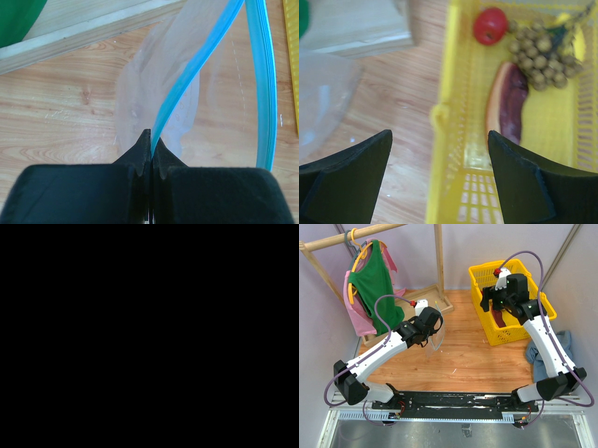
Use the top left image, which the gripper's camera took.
Find out if the point at x=33, y=78 is farther than 60 centimetres from the camera
A: Yes
B: No
B
Given the point at x=278, y=87 and the point at x=14, y=104, return the one farther from the camera.
A: the point at x=278, y=87
B: the point at x=14, y=104
A
In this picture, how far from the camera is the point at x=132, y=161?
A: 15.4 centimetres
B: 8.6 centimetres
C: 4.8 centimetres
D: 2.7 centimetres
B
The point at x=45, y=99 — depth?
A: 33.1 centimetres
B: 23.0 centimetres
A
Which is nearest the camera out of the point at x=15, y=82 and the point at x=35, y=39?
A: the point at x=35, y=39
B: the point at x=15, y=82
A
How far do you reckon the point at x=35, y=39 is from the point at x=14, y=104?
A: 4.8 centimetres
B: 20.9 centimetres
C: 7.8 centimetres
D: 12.8 centimetres
D
